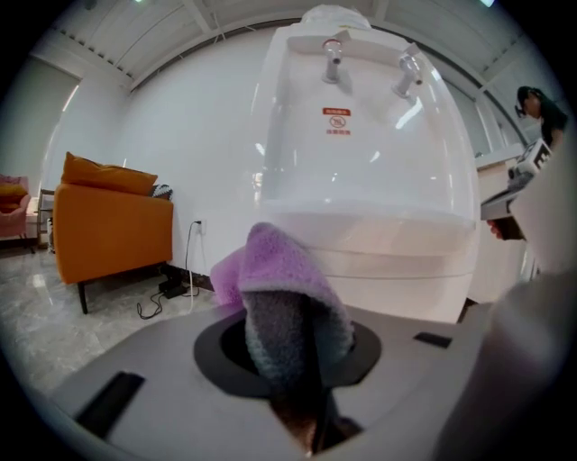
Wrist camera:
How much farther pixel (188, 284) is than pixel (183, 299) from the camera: 14.7 cm.
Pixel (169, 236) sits 72.2 cm from the camera.
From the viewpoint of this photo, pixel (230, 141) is 65.5 cm away.
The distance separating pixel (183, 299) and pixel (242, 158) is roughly 82.2 cm.
